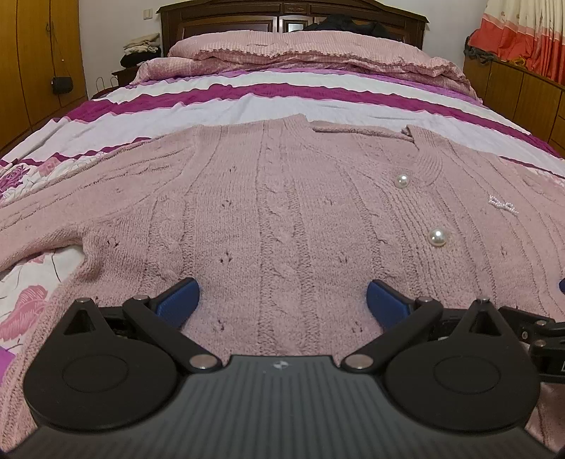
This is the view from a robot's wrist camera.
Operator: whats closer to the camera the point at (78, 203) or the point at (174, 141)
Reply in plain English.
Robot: Comparing the point at (78, 203) with the point at (174, 141), the nearer to the camera is the point at (78, 203).
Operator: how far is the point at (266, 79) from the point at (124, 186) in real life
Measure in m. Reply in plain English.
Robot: Measured point to point, the point at (124, 186) and the point at (266, 79) are 0.612 m apart.
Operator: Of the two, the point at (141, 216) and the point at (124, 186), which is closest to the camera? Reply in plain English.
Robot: The point at (141, 216) and the point at (124, 186) differ in depth, and the closer of them is the point at (141, 216).
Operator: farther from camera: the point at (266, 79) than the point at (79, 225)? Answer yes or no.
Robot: yes
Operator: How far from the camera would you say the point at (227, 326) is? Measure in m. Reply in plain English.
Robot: The point at (227, 326) sits 0.113 m from the camera.
